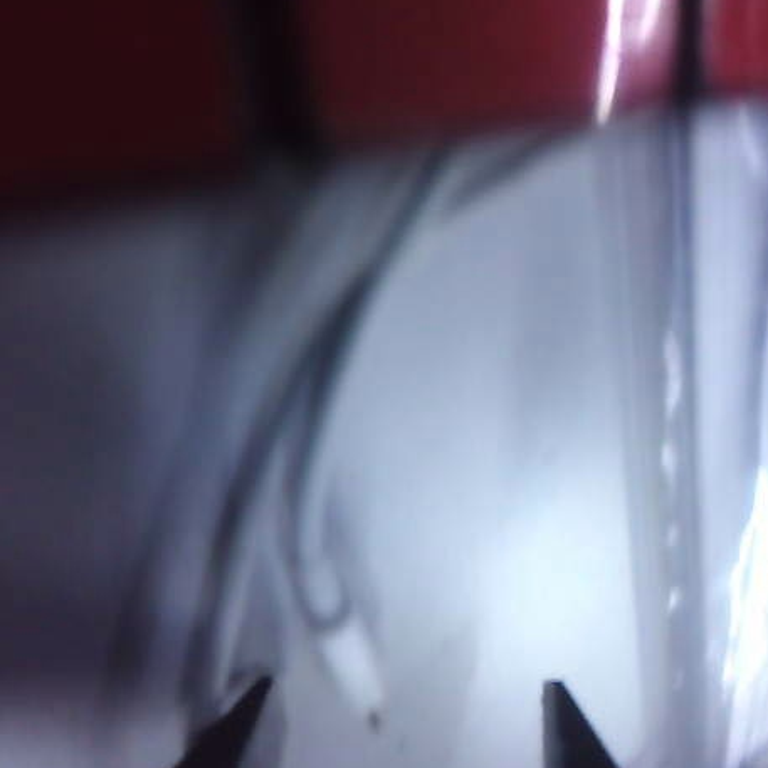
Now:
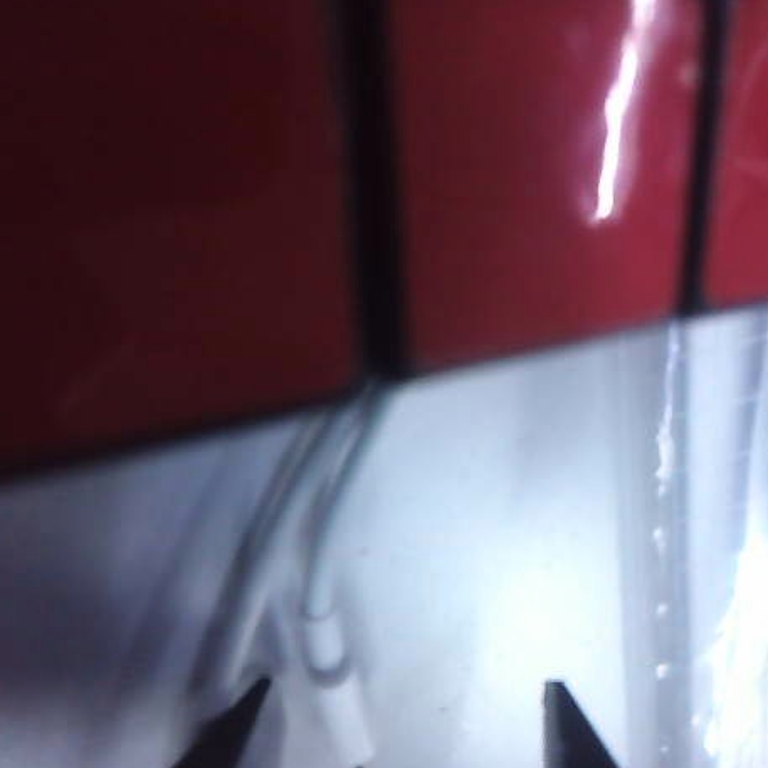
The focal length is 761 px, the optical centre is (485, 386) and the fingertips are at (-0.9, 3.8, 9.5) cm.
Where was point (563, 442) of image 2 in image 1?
[563, 356]
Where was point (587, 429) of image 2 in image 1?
[589, 350]
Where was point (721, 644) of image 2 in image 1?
[736, 571]
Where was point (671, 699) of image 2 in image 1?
[684, 634]
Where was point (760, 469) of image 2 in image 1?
out of view
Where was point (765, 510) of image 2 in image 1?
out of view
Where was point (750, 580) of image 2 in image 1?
[764, 504]
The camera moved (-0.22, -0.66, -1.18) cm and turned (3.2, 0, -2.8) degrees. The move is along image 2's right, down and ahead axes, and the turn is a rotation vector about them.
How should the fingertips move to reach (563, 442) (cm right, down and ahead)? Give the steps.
Match in image 1: (563, 356)
Lens distortion: small
Corrected for the turn = (563, 356) rotated by (-3.2, 0, 2.8) degrees = (563, 402)
Parallax in y = 402 - 442 = -40 px
Pixels from centre = 402 - 386 = 16 px
Depth = (focal length * move down - pixels from centre * move ahead) / parallax = (761 * (-0.66) - 16 * (-1.18)) / (-40) = (-502.26 - (-18.88)) / (-40) = -483.38 / (-40) = 12.1 cm
Right of the camera = (x - centre x) * depth / focal length = (563 - 485) * 12.1 / 761 = 1.2 cm
Down from the camera = (y - centre y) * depth / focal length = (442 - 386) * 12.1 / 761 = 0.9 cm
From the fingertips = (right, down, depth) - fingertips = (1.2, 0.9, 12.1) - (-0.9, 3.8, 9.5) = (2.1, -2.9, 2.6) cm
Would closing now pinch that exact spot? no
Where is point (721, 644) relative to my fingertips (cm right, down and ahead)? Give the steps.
Match in image 1: (736, 571)
Lens distortion: small
Corrected for the turn = (736, 571) rotated by (-3.2, 0, 2.8) degrees = (729, 629)
Parallax in y = 629 - 644 = -15 px
Pixels from centre = 629 - 386 = 243 px
Depth = (focal length * move down - pixels from centre * move ahead) / parallax = (761 * (-0.66) - 243 * (-1.18)) / (-15) = (-502.26 - (-286.74)) / (-15) = -215.52 / (-15) = 14.4 cm
Right of the camera = (x - centre x) * depth / focal length = (721 - 485) * 14.4 / 761 = 4.5 cm
Down from the camera = (y - centre y) * depth / focal length = (644 - 386) * 14.4 / 761 = 4.9 cm
From the fingertips = (right, down, depth) - fingertips = (4.5, 4.9, 14.4) - (-0.9, 3.8, 9.5) = (5.4, 1.1, 4.9) cm
Would closing now pinch that exact spot? no
